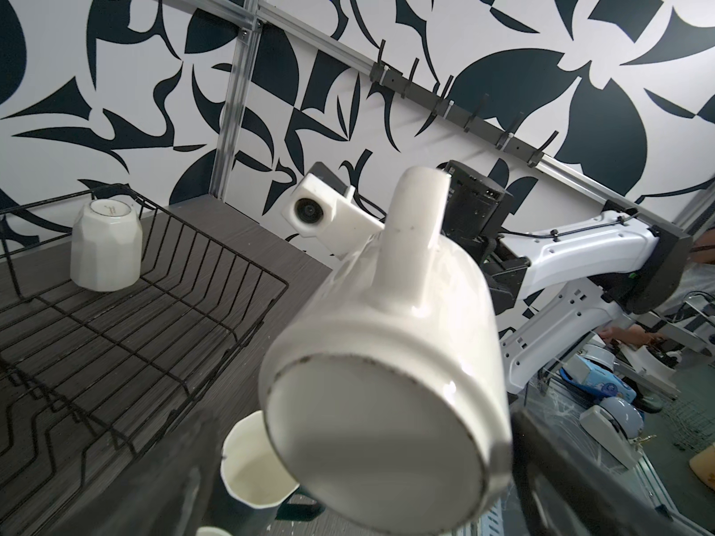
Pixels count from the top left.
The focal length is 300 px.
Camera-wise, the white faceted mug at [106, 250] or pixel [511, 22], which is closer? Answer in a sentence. Of pixel [511, 22] and the white faceted mug at [106, 250], the one nearer the lens is the white faceted mug at [106, 250].
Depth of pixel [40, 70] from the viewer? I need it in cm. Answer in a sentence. Relative to the camera, pixel [40, 70] sits at a depth of 41.5 centimeters.
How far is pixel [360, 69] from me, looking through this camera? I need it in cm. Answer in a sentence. Pixel [360, 69] is at a depth of 64.6 centimeters.
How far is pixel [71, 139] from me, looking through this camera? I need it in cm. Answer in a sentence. Pixel [71, 139] lies at roughly 49.0 centimeters from the camera.
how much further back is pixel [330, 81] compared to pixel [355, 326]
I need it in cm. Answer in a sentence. In this image, pixel [330, 81] is behind pixel [355, 326] by roughly 61.4 centimeters.
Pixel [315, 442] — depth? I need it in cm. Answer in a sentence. Pixel [315, 442] is at a depth of 8.9 centimeters.
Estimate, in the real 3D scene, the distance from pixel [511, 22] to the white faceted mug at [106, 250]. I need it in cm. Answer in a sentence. The distance separating pixel [511, 22] and the white faceted mug at [106, 250] is roughly 78.5 centimeters.
